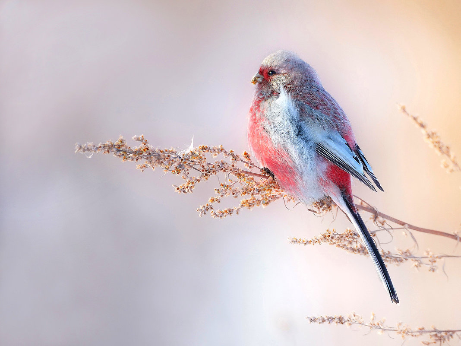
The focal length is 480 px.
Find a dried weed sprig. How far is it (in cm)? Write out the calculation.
Position in the image: (230, 170)
Endpoints: (78, 146), (456, 239)
Span in pixels = sqrt((456 - 78)^2 + (239 - 146)^2) = 389 px
Actual span: about 19.1 cm
Distance from the camera = focal length * actual span / span in pixels = 480 * 19.1 / 389 = 23.6 cm
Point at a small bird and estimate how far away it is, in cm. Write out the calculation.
Position in the image: (309, 142)
Endpoints: (263, 61), (397, 301)
Span in pixels = sqrt((397 - 263)^2 + (301 - 61)^2) = 275 px
Actual span: about 14.8 cm
Distance from the camera = focal length * actual span / span in pixels = 480 * 14.8 / 275 = 25.8 cm
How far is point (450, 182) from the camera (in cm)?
34.3
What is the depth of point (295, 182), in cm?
25.2
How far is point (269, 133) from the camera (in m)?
0.259
